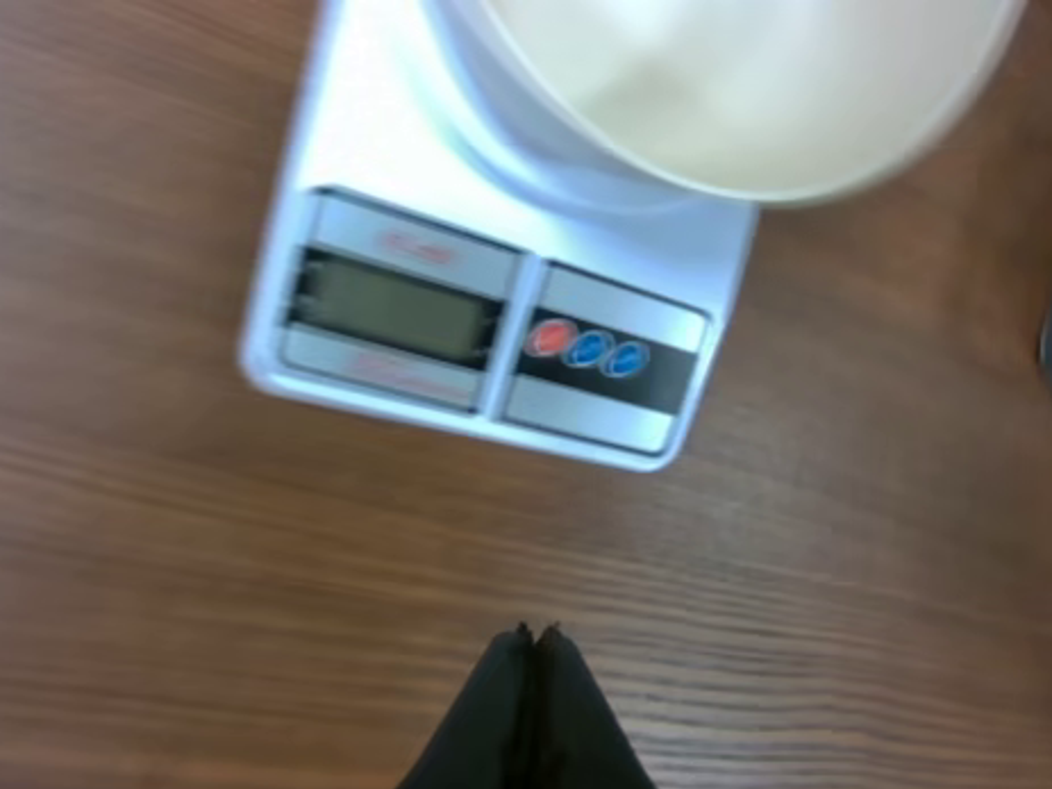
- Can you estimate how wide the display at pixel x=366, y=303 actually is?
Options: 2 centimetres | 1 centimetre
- 2 centimetres
